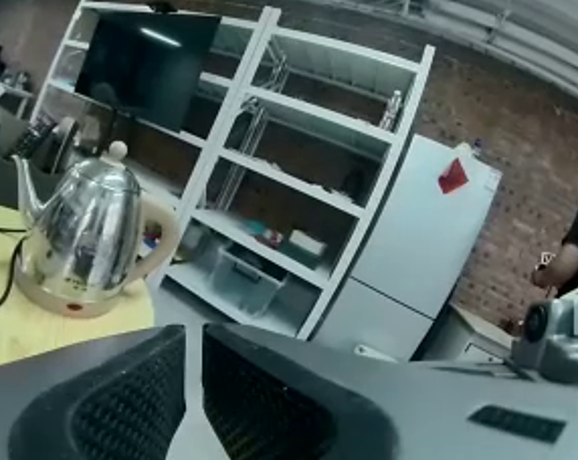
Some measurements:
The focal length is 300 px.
Give me the range from the camera to the kettle at (89, 235). Give it in m. Round it.
=> 0.3
how far the kettle at (89, 235) from point (154, 75)
Give it in m. Round it.
=> 1.7
Find the distance between point (457, 289) and the camera. Give it in m. Round it.
=> 2.2
Where along the depth axis is point (154, 75), counting from the camera (m)? Round it.
=> 1.6
